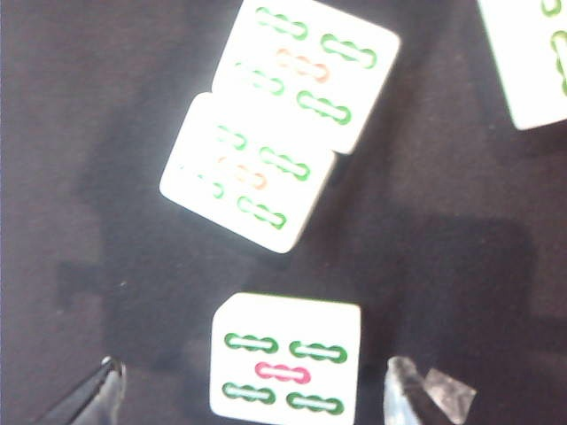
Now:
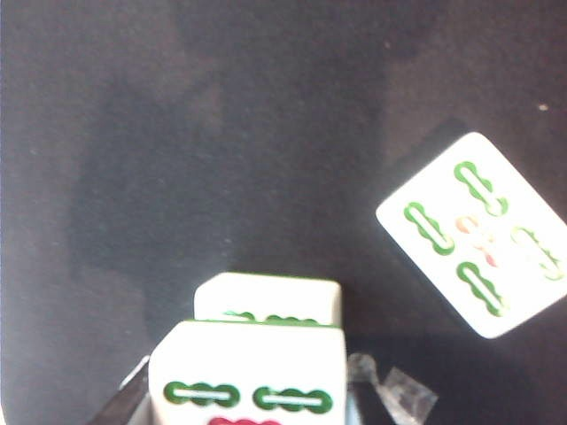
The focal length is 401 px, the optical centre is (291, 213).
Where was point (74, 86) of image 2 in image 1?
out of view
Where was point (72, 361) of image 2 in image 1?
[42, 65]
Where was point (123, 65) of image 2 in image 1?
out of view
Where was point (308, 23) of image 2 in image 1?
out of view
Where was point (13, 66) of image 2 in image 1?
out of view
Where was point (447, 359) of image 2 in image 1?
[465, 174]
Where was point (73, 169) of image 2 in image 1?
out of view
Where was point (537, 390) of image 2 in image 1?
[537, 229]
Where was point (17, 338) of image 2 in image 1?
out of view
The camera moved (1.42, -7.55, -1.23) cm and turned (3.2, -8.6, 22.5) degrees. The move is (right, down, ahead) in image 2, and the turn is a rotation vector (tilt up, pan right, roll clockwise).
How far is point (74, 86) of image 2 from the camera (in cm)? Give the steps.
In image 1: out of view, so can't triangulate
Depth by eye: about 15.5 cm
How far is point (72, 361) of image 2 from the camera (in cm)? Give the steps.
In image 1: (42, 65)
Lens distortion: small
With the camera's turn undone = (42, 65) rotated by (-3.2, 8.6, -22.5) degrees = (91, 185)
Parallax in y = 185 - 361 = -176 px
Pixels from centre = 185 - 213 = -28 px
Depth = (focal length * move down - pixels from centre * move ahead) / parallax = (401 * (-7.55) - (-28) * (-1.23)) / (-176) = (-3027.55 - 34.44) / (-176) = -3061.99 / (-176) = 17.4 cm
